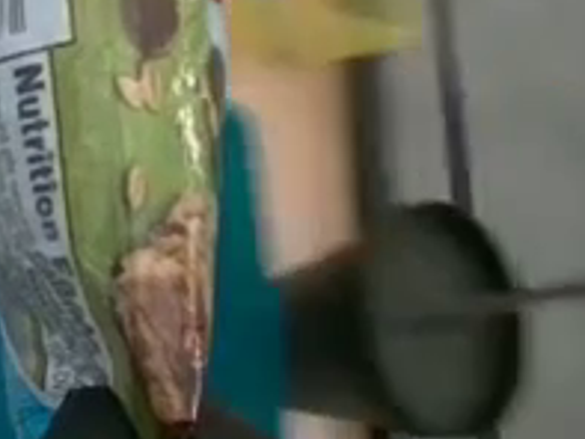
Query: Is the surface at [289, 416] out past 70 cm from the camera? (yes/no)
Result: no
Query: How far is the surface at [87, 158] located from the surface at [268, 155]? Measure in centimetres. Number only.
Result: 49.8
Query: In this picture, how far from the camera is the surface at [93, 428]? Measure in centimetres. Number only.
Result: 8.5
